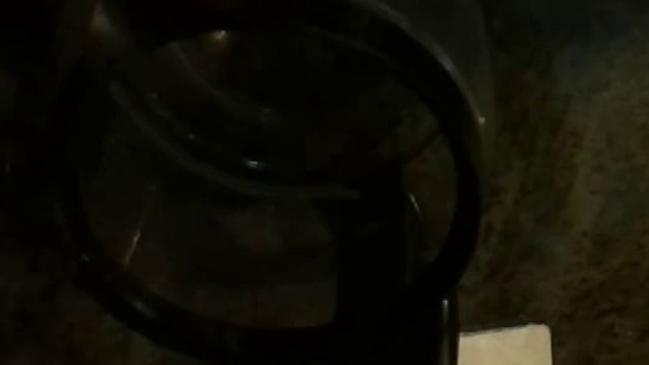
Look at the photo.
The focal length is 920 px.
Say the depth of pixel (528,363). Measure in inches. 21.0 inches.
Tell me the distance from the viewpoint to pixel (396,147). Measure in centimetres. 43.7 centimetres.
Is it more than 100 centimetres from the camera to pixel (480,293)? No.
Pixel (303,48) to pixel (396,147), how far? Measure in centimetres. 6.1 centimetres.
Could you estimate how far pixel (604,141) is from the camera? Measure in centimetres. 45.4 centimetres.
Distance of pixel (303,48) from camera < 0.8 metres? Yes.
